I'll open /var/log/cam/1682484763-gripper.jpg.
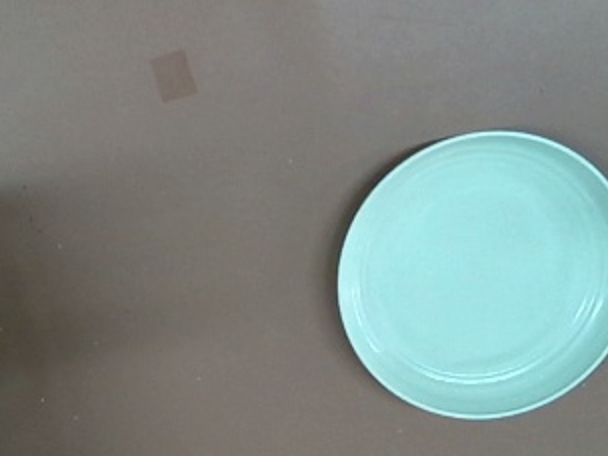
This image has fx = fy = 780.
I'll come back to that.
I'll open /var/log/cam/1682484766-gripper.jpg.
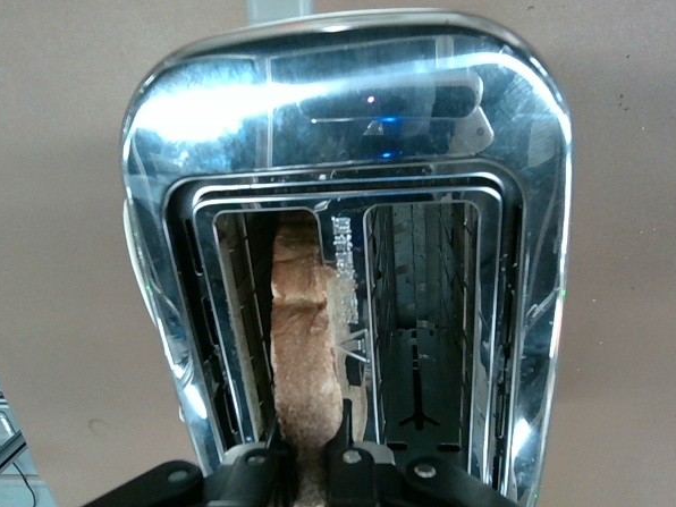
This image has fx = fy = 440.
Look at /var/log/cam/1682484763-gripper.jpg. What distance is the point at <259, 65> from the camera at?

roughly 509 millimetres

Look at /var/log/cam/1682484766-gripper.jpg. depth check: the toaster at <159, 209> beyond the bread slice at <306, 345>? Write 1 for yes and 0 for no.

1

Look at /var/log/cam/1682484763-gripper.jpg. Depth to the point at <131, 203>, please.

roughly 523 millimetres

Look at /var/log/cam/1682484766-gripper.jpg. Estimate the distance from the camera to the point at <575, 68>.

roughly 279 millimetres

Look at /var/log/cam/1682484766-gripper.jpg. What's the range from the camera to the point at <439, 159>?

roughly 130 millimetres

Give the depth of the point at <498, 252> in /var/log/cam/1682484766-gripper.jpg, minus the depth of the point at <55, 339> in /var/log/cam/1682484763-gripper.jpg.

-399 millimetres

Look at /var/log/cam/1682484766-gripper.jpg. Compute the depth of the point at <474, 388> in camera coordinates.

roughly 165 millimetres

